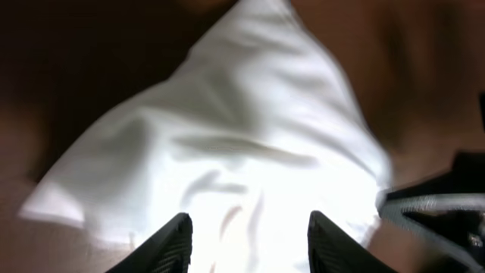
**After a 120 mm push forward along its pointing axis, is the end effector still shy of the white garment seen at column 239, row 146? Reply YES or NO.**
NO

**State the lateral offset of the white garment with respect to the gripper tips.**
left 3 mm

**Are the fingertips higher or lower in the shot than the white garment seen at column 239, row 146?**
lower

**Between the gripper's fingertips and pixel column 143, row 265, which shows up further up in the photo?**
the gripper's fingertips

